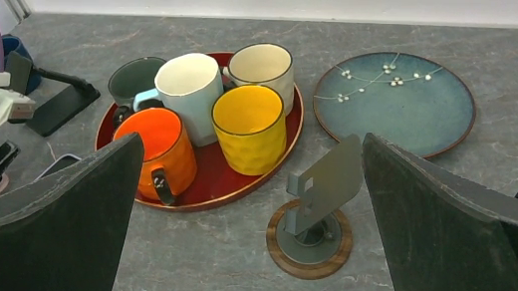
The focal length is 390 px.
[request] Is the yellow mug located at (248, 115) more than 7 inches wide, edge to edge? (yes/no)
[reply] No
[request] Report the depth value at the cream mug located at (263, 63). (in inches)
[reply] Approx. 21.7 inches
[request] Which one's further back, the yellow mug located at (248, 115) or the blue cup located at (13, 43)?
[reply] The blue cup
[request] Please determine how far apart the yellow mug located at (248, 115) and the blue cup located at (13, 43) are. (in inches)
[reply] Approx. 19.1 inches
